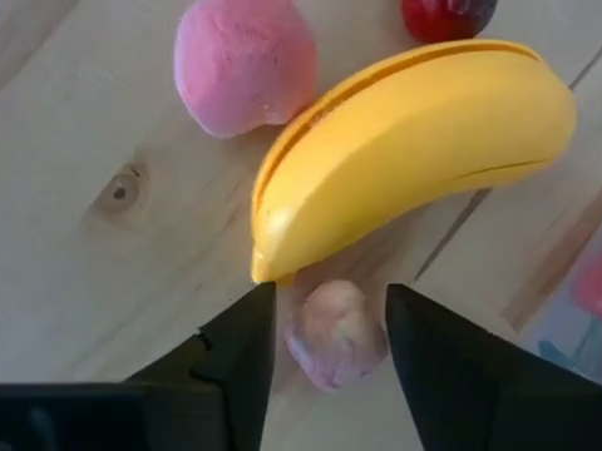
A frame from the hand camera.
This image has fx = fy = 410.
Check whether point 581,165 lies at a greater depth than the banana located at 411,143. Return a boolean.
True

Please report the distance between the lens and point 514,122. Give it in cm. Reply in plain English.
From the viewpoint of this photo, point 514,122 is 9.3cm away.

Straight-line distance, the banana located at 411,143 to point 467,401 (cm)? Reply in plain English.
A straight line from the banana located at 411,143 to point 467,401 would be 5.2cm long.

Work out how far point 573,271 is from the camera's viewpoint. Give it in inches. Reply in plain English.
Point 573,271 appears at a camera distance of 5.5in.

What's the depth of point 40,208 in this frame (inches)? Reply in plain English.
The camera is separated from point 40,208 by 4.0in.

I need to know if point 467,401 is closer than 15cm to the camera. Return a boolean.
True

